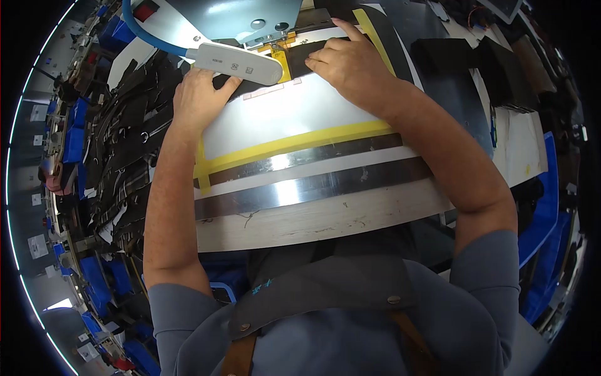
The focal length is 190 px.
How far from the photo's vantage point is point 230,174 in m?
0.296

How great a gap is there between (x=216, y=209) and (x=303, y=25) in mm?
384

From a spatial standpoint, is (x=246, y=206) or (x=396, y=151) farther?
(x=246, y=206)

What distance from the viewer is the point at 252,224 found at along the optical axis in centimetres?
31.1

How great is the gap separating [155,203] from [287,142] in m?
0.209

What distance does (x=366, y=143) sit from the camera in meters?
0.265

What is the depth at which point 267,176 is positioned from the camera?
290 mm

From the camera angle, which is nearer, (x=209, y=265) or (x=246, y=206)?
(x=246, y=206)

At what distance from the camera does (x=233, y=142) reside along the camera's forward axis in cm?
29.1

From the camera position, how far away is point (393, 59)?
0.782ft

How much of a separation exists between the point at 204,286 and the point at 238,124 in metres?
0.262

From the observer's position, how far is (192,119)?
0.217m

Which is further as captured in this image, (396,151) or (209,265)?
(209,265)

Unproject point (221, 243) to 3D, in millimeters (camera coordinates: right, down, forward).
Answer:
(-144, 96, 324)

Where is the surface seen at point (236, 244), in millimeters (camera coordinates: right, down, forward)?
(-113, 94, 319)

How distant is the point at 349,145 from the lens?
0.270m

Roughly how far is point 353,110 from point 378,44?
143 millimetres

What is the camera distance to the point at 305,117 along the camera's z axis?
273 millimetres

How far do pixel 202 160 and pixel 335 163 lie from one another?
0.222m

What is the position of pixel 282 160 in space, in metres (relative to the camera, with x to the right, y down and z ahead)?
(-0.026, -0.045, 0.284)

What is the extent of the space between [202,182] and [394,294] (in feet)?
1.076
